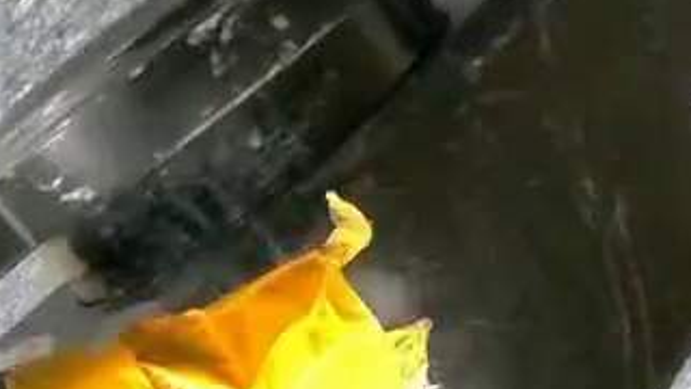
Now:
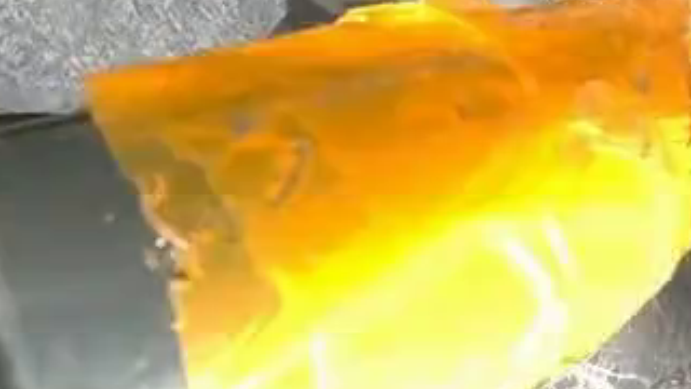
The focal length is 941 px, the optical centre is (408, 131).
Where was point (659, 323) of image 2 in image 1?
out of view
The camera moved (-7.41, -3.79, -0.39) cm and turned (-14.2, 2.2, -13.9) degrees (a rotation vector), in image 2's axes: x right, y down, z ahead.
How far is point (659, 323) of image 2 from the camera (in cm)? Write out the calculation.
In image 1: out of view, so can't triangulate
Estimated depth ≈ 18.1 cm
